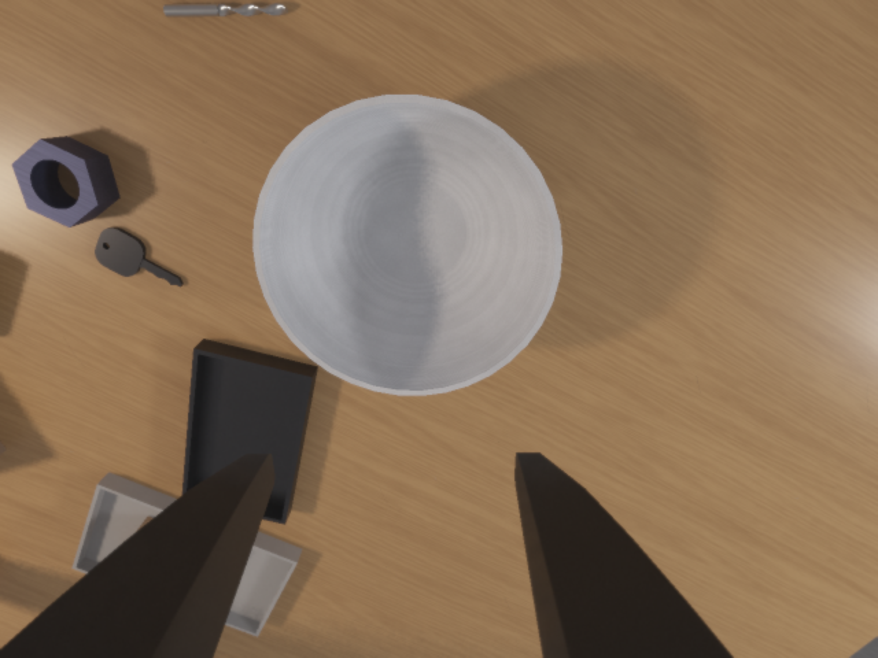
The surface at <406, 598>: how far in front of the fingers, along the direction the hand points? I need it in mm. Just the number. 204
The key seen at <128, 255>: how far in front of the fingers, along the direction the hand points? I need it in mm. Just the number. 208
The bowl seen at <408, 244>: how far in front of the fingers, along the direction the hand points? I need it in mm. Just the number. 200
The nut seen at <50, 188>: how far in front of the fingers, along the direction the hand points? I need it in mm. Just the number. 203
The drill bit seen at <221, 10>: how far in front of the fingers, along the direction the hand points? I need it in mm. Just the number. 205
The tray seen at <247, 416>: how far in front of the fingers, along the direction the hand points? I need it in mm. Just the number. 205
